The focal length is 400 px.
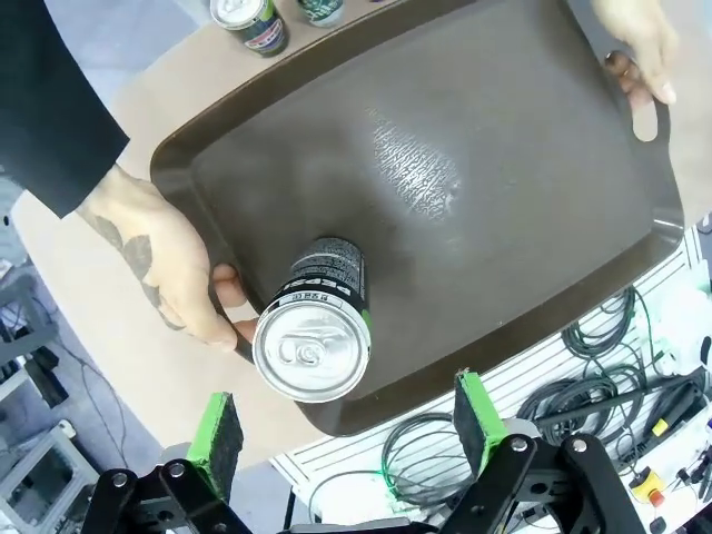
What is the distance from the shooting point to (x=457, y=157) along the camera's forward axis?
300mm

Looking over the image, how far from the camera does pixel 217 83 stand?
0.453 metres

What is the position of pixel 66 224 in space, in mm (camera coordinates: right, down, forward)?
(-442, -72, 507)

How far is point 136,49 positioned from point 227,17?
1346 mm

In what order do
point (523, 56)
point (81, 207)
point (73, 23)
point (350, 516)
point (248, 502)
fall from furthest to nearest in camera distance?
point (248, 502), point (73, 23), point (350, 516), point (523, 56), point (81, 207)

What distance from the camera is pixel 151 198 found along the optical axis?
0.792ft

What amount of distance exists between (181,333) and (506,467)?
541 mm

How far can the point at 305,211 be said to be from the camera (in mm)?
315

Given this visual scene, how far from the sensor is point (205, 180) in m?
0.307

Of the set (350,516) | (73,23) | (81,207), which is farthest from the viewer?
(73,23)

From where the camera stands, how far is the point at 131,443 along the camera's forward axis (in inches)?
68.10

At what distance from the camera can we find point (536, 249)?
1.059ft

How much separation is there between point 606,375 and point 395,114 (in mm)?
731

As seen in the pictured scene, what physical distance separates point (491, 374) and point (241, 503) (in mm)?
1747

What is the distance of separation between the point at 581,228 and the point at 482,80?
0.154m

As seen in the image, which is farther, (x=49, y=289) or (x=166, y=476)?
(x=49, y=289)

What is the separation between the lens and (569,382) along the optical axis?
0.717 meters

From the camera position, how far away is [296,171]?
0.305m

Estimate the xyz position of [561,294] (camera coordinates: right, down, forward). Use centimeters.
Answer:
(18.9, 2.1, 33.3)

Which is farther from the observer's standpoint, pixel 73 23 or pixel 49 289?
pixel 73 23

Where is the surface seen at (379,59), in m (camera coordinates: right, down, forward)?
(0.020, -0.160, 0.276)

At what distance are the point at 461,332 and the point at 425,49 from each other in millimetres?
240

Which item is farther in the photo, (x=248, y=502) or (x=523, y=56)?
(x=248, y=502)
